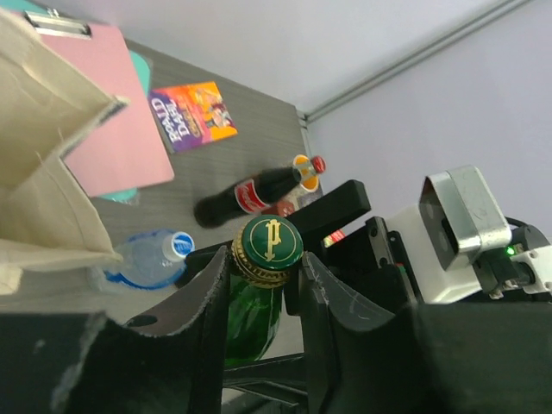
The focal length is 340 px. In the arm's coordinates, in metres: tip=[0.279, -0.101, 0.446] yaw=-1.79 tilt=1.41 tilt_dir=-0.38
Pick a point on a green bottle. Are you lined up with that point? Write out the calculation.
Green bottle: at (267, 247)
Spot straight below the gripper: (26, 335)
Error right in the picture: about -0.015 m, ignoring height (the point only appears right of the landing spot because of the viewpoint)
Error up in the picture: about -0.007 m, ignoring height (the point only appears above the landing spot because of the viewpoint)
Picture right, in the arm's axes = (cos(yaw), sin(yaw)) = (cos(-1.79), sin(-1.79)) = (-0.217, -0.976)
Picture up, in the arm's axes = (-sin(yaw), cos(yaw)) = (0.976, -0.217)
Move = error right * picture right + error up * picture up = -0.015 * (-0.217, -0.976) + (-0.007) * (0.976, -0.217) = (-0.004, 0.016) m
Target = tip + move = (0.279, -0.101) + (-0.004, 0.016) = (0.275, -0.085) m
Distance to move = sqrt((-0.004)^2 + 0.016^2) = 0.016 m
Lined up (within 0.02 m)? 0.016 < 0.02, so yes
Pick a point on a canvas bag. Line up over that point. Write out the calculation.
Canvas bag: at (53, 230)
Spot straight below the gripper: (26, 335)
Error right in the picture: about -0.049 m, ignoring height (the point only appears right of the landing spot because of the viewpoint)
Error up in the picture: about 0.053 m
Picture right, in the arm's axes = (cos(yaw), sin(yaw)) = (cos(-1.79), sin(-1.79)) = (-0.217, -0.976)
Picture up, in the arm's axes = (-sin(yaw), cos(yaw)) = (0.976, -0.217)
Move = error right * picture right + error up * picture up = -0.049 * (-0.217, -0.976) + 0.053 * (0.976, -0.217) = (0.062, 0.036) m
Target = tip + move = (0.279, -0.101) + (0.062, 0.036) = (0.341, -0.065) m
Distance to move = sqrt(0.062^2 + 0.036^2) = 0.072 m
Lined up already (within 0.02 m)? 0.072 >= 0.02, so no
